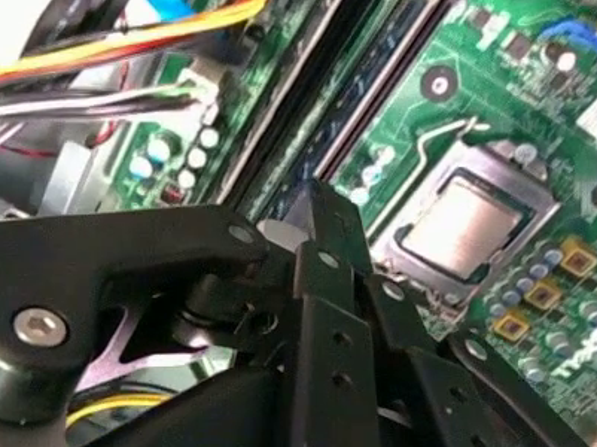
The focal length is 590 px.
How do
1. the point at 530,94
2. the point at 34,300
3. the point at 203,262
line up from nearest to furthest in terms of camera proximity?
the point at 34,300 < the point at 203,262 < the point at 530,94

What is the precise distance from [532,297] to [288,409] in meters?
0.175

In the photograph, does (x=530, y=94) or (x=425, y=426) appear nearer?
(x=425, y=426)

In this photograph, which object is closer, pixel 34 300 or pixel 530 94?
pixel 34 300

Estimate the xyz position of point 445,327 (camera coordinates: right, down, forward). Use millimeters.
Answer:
(60, 42, 241)

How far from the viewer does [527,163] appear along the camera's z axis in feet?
0.669

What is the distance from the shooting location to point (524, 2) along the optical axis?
18.2 cm

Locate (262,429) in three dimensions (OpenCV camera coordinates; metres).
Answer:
(-0.005, 0.028, 0.078)

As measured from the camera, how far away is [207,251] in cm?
11.2

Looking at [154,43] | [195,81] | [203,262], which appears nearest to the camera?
[203,262]

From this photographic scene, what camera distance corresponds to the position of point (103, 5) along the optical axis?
143 millimetres

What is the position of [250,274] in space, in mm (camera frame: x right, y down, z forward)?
(-10, 10, 119)

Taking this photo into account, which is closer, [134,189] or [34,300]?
[34,300]

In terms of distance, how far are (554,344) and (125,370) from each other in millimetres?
199

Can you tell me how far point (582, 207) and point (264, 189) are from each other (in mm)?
114

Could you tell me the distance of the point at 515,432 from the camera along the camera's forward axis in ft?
0.350

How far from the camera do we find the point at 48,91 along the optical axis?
0.492 feet

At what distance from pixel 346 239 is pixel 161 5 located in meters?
0.075

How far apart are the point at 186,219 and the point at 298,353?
41 millimetres

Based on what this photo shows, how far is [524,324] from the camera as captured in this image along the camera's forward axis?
23.9 centimetres

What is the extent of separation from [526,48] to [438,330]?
0.371ft

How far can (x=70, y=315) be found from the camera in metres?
0.077

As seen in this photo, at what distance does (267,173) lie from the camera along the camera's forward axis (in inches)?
8.24
